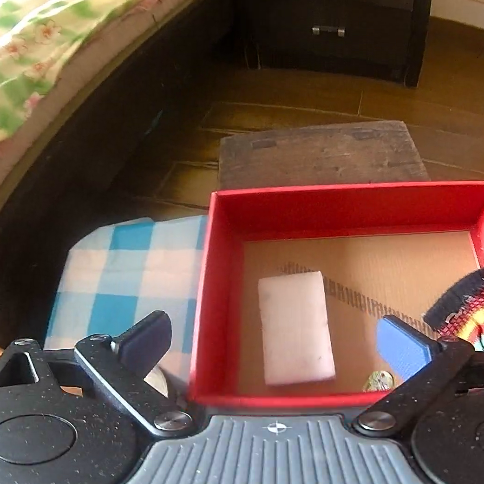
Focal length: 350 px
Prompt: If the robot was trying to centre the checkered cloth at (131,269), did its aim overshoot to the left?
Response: No.

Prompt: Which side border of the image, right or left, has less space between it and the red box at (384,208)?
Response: Right.

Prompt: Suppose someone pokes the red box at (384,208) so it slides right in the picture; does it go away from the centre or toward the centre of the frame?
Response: Away from the centre.

